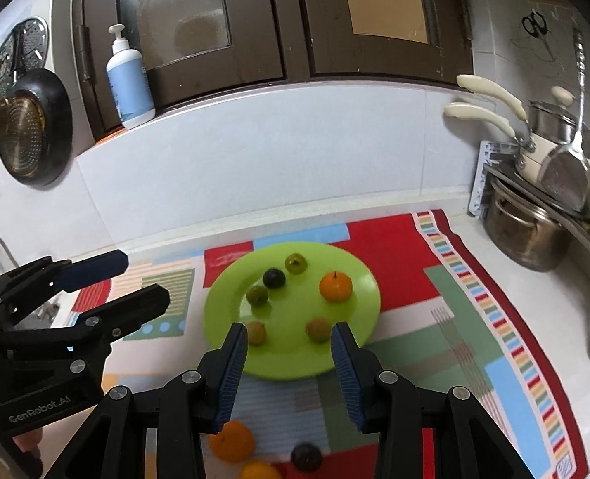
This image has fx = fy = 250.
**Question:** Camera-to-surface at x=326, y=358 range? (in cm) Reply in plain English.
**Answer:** Close to 23.6 centimeters.

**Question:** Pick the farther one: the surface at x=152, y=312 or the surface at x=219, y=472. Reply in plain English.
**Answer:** That would be the surface at x=219, y=472.

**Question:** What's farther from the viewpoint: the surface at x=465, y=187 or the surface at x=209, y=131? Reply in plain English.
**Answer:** I'd go with the surface at x=465, y=187.

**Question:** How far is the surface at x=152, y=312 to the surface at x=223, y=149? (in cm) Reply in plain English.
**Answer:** It comes to 29.3 centimeters.

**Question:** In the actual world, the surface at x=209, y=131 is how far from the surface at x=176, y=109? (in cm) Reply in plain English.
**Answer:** Straight line: 7.7 centimeters.

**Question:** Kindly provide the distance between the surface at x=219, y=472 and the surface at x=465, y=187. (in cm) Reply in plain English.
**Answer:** Best guess: 61.0 centimeters.

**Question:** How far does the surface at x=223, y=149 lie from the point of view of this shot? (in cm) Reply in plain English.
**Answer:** 35.0 centimeters from the camera.

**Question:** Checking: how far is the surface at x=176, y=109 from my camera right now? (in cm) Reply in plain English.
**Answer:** It's 32.8 centimeters away.

